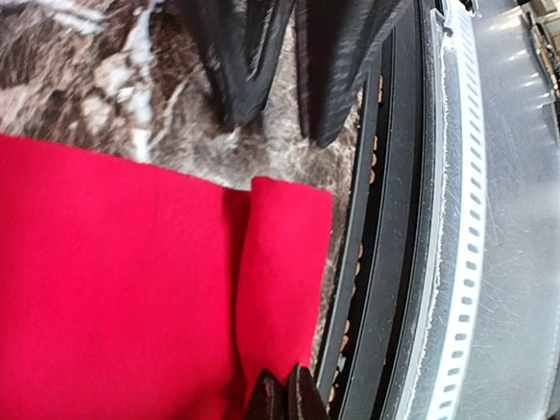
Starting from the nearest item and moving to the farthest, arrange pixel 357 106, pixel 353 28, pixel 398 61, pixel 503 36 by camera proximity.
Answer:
pixel 353 28 < pixel 357 106 < pixel 398 61 < pixel 503 36

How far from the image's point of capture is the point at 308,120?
0.262 feet

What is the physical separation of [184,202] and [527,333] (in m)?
0.34

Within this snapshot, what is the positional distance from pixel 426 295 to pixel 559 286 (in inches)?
15.35

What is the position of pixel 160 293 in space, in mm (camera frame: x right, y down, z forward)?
(-32, 23, 83)

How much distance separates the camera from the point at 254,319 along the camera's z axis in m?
0.09

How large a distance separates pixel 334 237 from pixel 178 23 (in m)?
0.10

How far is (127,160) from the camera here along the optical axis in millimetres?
82

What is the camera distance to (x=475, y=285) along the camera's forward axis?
18.0 cm

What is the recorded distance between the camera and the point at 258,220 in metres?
0.09

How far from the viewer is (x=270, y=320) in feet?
0.28

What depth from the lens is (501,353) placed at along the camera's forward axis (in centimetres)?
20.7

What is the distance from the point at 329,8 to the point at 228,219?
0.209 ft

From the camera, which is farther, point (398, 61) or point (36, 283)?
point (398, 61)

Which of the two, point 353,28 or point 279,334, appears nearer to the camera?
point 353,28

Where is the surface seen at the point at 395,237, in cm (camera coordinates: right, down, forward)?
(5.3, 1.3, 14.4)

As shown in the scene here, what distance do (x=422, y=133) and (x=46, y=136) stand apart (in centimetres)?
17.2

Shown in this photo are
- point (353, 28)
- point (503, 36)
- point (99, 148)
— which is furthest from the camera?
point (503, 36)

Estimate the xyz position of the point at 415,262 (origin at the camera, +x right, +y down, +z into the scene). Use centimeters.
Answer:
(6.6, 2.6, 15.1)

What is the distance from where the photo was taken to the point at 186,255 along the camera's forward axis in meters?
0.09

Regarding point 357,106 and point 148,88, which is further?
point 357,106

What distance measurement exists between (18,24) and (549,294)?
0.51 meters

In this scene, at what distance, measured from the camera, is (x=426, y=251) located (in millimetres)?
155
